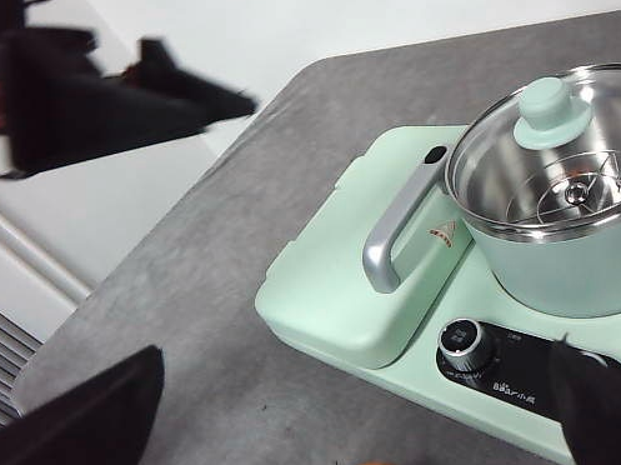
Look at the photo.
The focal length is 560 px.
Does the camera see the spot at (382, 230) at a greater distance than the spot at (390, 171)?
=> no
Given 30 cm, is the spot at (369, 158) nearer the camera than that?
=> no
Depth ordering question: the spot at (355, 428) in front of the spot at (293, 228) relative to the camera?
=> yes
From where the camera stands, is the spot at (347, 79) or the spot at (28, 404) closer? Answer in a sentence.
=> Comparing the spot at (347, 79) with the spot at (28, 404), the nearer to the camera is the spot at (28, 404).
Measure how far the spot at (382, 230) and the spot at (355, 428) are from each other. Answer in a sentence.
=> The spot at (355, 428) lies at a distance from the spot at (382, 230) of about 17.5 cm.
